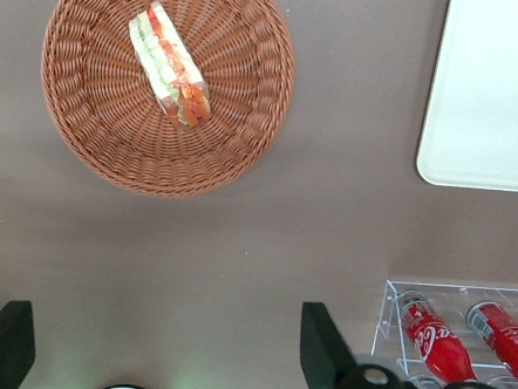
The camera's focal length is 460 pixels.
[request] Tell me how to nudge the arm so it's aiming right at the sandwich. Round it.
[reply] Jog 1 in to the left and 4 in up.
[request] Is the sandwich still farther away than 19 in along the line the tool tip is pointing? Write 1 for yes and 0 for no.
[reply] 0
